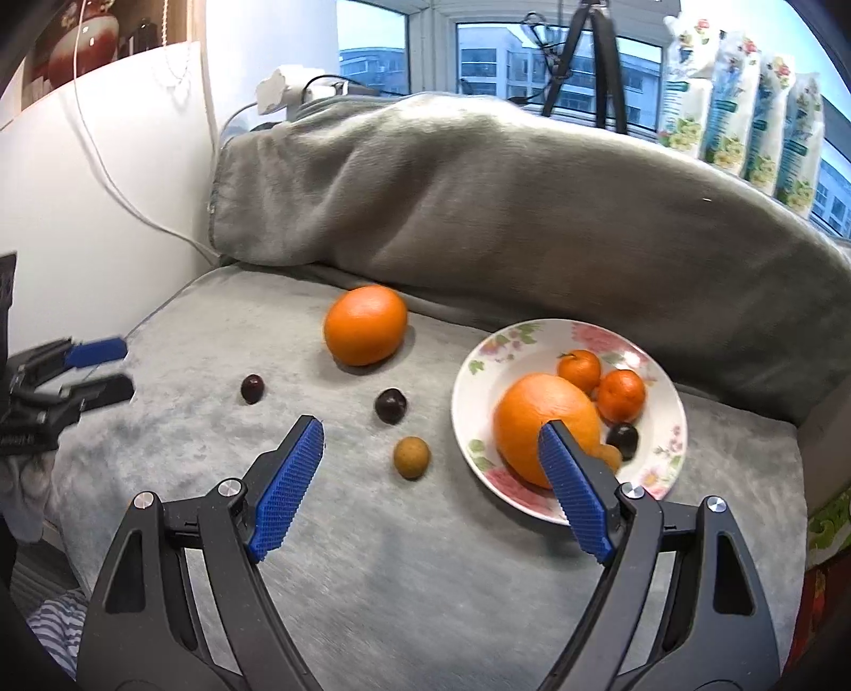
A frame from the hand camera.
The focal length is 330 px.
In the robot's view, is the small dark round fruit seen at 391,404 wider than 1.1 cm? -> Yes
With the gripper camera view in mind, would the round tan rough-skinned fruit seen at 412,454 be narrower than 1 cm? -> No
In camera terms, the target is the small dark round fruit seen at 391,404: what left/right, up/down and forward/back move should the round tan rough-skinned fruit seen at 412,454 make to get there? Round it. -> Left 2 cm, up 3 cm and forward 3 cm
